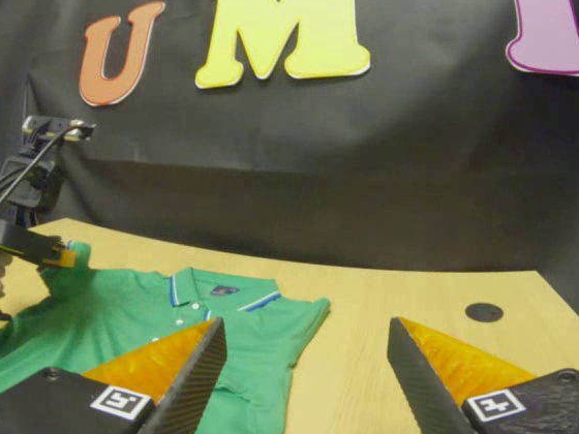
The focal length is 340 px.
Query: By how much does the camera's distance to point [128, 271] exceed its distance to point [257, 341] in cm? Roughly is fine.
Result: 16
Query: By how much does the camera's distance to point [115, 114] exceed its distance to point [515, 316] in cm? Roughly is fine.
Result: 33
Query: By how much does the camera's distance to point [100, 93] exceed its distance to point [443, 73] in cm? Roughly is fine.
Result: 29
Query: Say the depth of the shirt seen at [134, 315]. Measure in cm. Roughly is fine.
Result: 39
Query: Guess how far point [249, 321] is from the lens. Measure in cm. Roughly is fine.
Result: 39
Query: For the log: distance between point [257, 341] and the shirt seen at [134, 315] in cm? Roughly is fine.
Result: 17
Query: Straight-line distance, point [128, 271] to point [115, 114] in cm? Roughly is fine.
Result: 44
